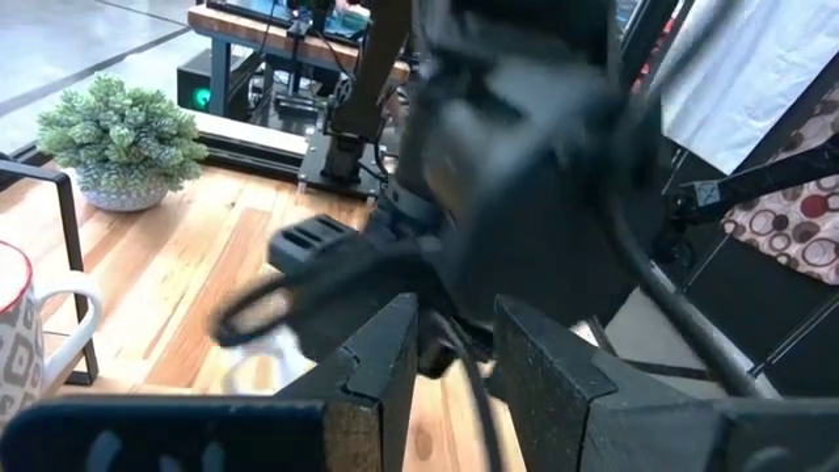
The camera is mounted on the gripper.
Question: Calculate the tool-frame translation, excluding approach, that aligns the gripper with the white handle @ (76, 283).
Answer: left 203 mm; down 48 mm

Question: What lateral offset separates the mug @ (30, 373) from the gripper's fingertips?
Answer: left 223 mm

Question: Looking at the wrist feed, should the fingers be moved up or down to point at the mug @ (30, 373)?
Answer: down

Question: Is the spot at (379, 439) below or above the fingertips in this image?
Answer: below

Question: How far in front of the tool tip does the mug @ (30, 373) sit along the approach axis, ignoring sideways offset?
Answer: approximately 92 mm

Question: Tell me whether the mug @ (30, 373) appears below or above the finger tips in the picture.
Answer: below

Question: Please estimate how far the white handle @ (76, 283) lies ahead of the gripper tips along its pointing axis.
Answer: approximately 114 mm

